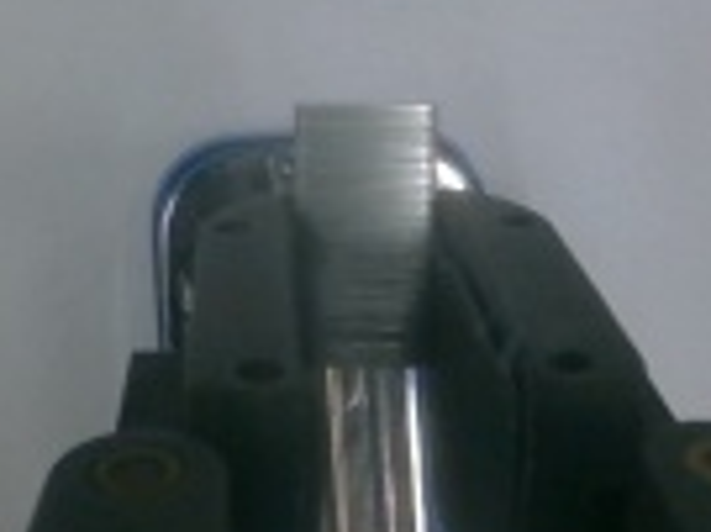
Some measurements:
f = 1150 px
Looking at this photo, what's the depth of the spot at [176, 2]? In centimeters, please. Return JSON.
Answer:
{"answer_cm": 20.3}
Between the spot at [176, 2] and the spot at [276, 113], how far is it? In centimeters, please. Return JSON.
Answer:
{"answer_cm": 2.7}
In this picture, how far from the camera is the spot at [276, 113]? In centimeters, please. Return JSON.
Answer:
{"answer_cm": 20.3}
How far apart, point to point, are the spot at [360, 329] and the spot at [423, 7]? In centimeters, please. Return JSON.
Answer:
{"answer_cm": 12.2}
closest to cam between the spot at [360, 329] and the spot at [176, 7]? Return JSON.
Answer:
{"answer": "spot at [360, 329]"}
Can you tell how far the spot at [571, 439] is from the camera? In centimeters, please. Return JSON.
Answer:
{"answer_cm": 7.6}
